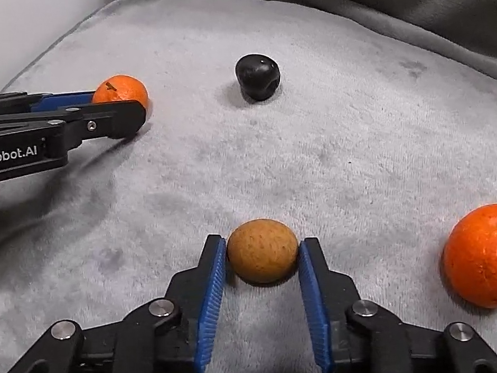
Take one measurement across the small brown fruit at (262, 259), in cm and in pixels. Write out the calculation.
True size ≈ 2.5 cm
Edge pixels: (262, 218), (262, 283)
Size in the image = 283 - 218 = 65 px
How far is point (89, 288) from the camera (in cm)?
12.7
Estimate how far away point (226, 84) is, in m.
0.199
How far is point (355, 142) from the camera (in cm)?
15.8
